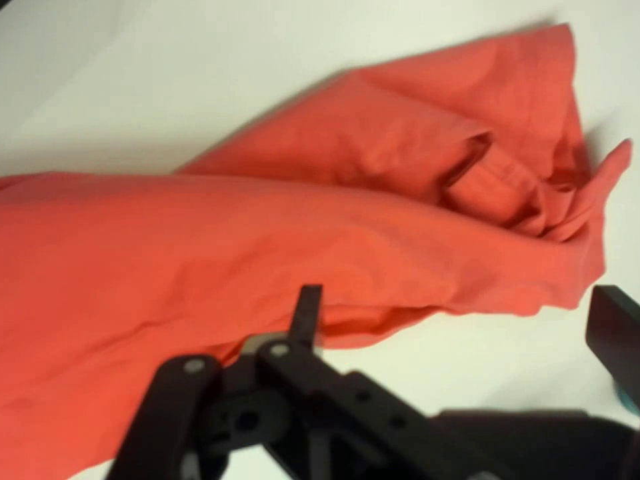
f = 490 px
(1) Guess how far the towel at <262, 241> is from the lens. (Unit: cm) Round it. Reply in plain English.
Solution: Along the camera's viewing axis, the towel at <262, 241> is 24 cm out.
(2) Checking: how far is the spot at <613, 327> from my camera right now? (Unit: cm) Round it. Reply in plain English.
Solution: In camera coordinates, the spot at <613, 327> has a depth of 14 cm.
(3) How far off is the spot at <497, 237> from whoever took this picture? (Unit: cm) Round it. Reply in plain English.
Solution: Seen from the camera, the spot at <497, 237> lies at a depth of 26 cm.
(4) Can you tell how far the spot at <213, 101> is from the camera? (Unit: cm) Round it. Reply in plain English.
Solution: Measured from the camera, the spot at <213, 101> is 23 cm away.
(5) Is it the spot at <455, 366> or the spot at <20, 355> that's closer to the camera? Reply in plain English.
Solution: Measured from the camera, the closer of the spot at <455, 366> and the spot at <20, 355> is the spot at <20, 355>.
(6) What depth does the camera see the spot at <148, 347> at? (Unit: cm) Round it. Reply in plain English.
Solution: The photo places the spot at <148, 347> at a depth of 26 cm.
(7) Taking depth into account, what's the distance between the spot at <613, 327> and the towel at <262, 241>? (Unit: cm) Round it. Reply in plain English.
Solution: The spot at <613, 327> and the towel at <262, 241> sit about 16 cm from each other.
